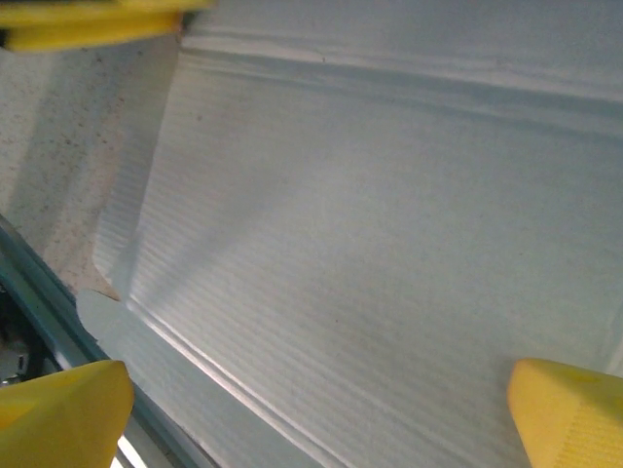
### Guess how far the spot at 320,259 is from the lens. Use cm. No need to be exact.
approximately 14 centimetres

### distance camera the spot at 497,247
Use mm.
approximately 105 millimetres

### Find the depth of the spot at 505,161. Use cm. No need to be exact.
approximately 10 centimetres

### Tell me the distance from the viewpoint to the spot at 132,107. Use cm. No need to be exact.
approximately 20 centimetres

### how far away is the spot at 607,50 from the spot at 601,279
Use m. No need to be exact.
approximately 0.05 metres

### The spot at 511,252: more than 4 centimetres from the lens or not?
yes

